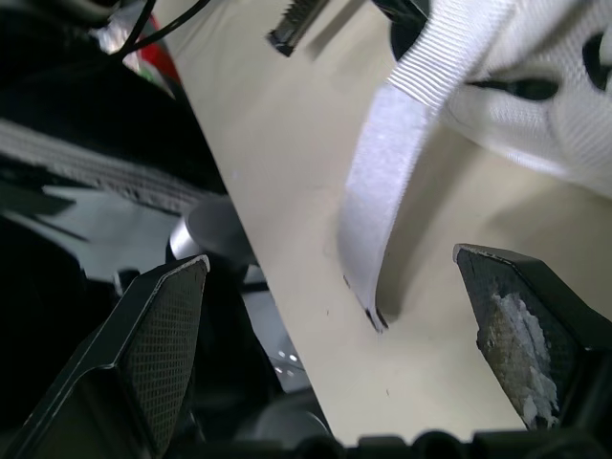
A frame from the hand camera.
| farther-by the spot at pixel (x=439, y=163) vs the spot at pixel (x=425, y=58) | 4 centimetres. |
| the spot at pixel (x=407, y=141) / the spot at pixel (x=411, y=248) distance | 4 centimetres. |
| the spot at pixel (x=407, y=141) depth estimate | 11 centimetres. |
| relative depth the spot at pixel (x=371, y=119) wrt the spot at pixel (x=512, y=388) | 4 centimetres. |
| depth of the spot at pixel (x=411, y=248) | 14 centimetres. |
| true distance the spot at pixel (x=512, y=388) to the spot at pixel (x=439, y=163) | 8 centimetres. |
